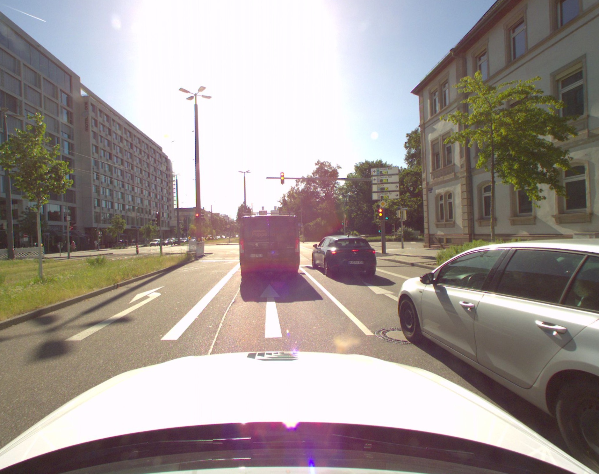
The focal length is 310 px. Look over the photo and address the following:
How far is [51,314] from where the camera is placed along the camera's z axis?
5.63 m

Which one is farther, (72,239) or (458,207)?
(72,239)

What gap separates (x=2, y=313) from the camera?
5.07 meters

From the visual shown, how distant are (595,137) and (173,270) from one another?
17.3m

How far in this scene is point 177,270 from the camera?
43.9 feet

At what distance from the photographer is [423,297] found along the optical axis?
163 inches

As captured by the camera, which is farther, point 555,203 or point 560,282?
point 555,203

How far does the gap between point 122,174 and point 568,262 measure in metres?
85.7

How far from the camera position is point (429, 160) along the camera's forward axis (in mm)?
23766

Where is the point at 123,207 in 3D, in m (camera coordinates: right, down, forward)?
(-44.65, -7.37, 73.48)

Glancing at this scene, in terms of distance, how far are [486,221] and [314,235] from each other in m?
40.7

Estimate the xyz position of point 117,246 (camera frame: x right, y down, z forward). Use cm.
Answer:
(-3582, 187, 5714)

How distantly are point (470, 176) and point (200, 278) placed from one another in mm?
16932

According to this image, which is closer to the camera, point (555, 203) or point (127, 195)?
point (555, 203)

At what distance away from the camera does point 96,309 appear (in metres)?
6.19

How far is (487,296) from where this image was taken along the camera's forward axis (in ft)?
9.92

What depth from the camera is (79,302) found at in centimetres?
678

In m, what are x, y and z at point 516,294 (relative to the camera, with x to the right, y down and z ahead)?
(1.78, 0.48, 2.78)

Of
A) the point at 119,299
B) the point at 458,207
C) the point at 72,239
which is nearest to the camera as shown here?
the point at 119,299

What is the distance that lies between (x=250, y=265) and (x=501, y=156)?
9.77 metres

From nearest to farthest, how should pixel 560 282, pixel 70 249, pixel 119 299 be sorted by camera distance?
pixel 560 282
pixel 119 299
pixel 70 249

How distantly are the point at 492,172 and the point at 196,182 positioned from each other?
719 inches

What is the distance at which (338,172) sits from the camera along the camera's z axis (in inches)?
2854
